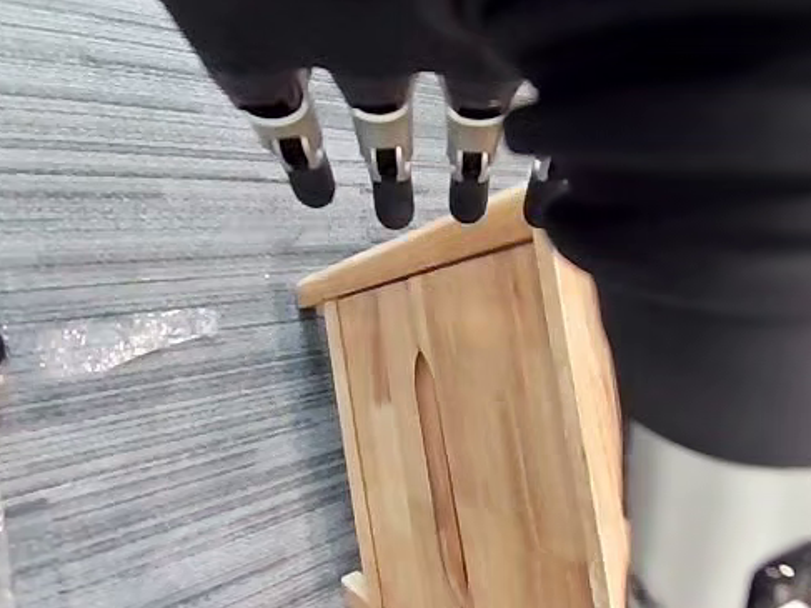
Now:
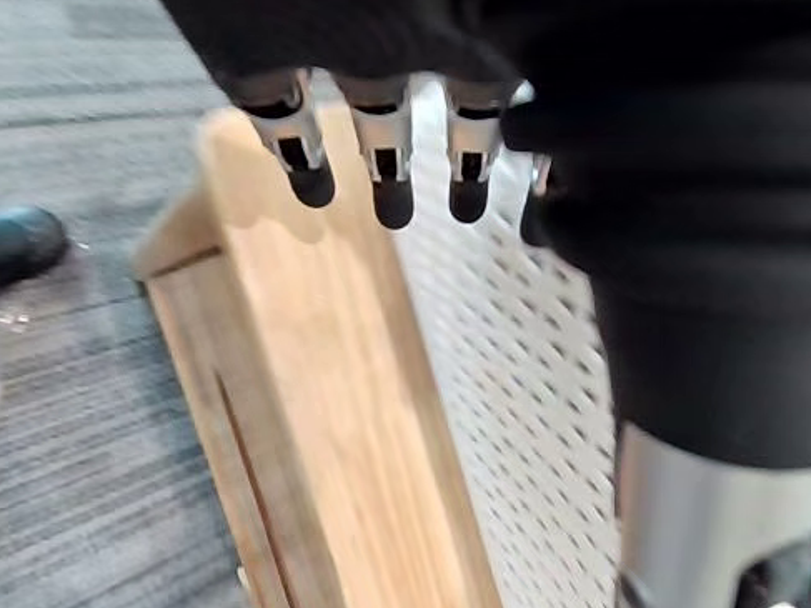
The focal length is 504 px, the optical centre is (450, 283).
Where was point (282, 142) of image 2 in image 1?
on the gripper
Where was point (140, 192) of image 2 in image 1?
[311, 239]
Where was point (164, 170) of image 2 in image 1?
[327, 222]
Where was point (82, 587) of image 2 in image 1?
[217, 571]
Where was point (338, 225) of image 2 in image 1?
hidden
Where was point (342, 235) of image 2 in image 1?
hidden
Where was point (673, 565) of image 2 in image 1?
on the gripper
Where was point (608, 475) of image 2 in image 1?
hidden
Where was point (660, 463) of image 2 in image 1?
on the gripper
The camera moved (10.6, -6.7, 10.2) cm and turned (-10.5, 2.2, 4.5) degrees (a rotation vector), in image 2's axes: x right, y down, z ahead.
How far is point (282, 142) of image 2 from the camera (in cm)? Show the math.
In image 1: it moves with the camera, so can't triangulate
Depth by eye ≈ 13.5 cm
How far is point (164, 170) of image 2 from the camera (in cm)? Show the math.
In image 1: (327, 222)
Lens distortion: small
Without the rotation = (327, 222) rotated by (10.5, -2.2, -4.5) degrees = (293, 135)
Disparity in x = 293 - 164 = 129 px
Pixels from centre = 293 - 450 = -157 px
Depth = (focal length × move right - pixels from centre × move ahead) / disparity = (504 × 10.6 - (-157) × 10.2) / 129 = (5342.4 - (-1601.4)) / 129 = 6943.8 / 129 = 53.8 cm
